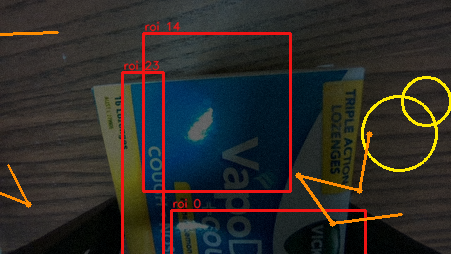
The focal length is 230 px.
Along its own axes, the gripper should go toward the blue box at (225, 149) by 0.1 centimetres right and 3.8 centimetres up.
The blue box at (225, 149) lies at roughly 6.6 centimetres from the camera.
